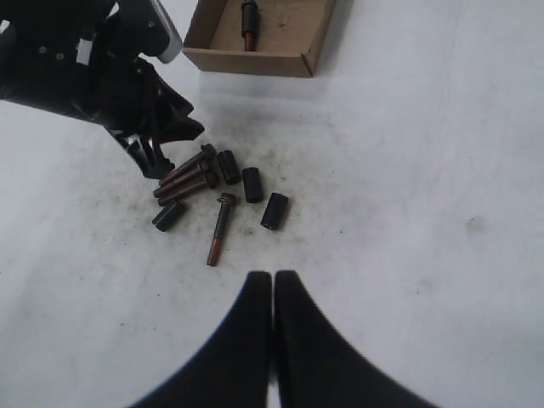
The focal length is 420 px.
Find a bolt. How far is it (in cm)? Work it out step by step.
Position in the image: (227, 200)
Endpoints: (207, 264), (228, 194)
Apparent size = √((228 − 207)² + (264 − 194)²) = 73 px
Actual size ≈ 7.3 cm
Distance from the camera = focal length × actual size ÷ apparent size = 420 × 7.3 ÷ 73 = 42.0 cm
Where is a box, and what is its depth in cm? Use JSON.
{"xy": [293, 29], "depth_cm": 48.8}
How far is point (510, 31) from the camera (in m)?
0.402
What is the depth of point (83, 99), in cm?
31.2
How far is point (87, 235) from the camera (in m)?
0.484
